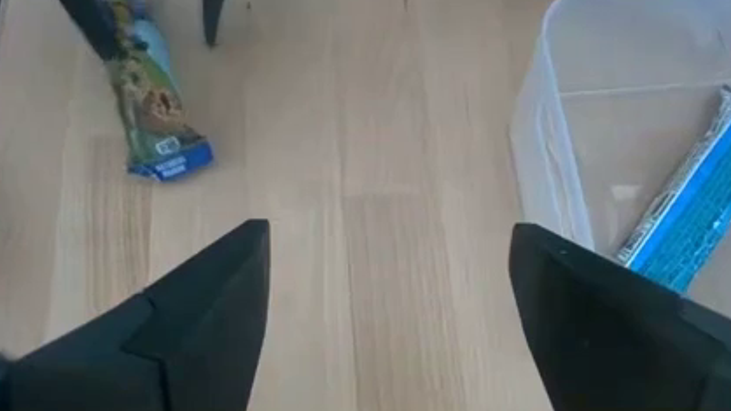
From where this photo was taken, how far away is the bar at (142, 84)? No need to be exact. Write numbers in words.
twenty-eight centimetres
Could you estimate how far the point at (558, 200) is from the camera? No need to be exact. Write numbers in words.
twenty-two centimetres
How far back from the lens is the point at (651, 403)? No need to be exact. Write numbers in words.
seven centimetres
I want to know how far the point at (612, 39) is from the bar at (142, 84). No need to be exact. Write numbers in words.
twenty-three centimetres
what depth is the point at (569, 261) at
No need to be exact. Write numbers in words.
nine centimetres
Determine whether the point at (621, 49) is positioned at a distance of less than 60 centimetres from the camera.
yes
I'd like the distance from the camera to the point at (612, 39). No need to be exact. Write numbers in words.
twenty-seven centimetres
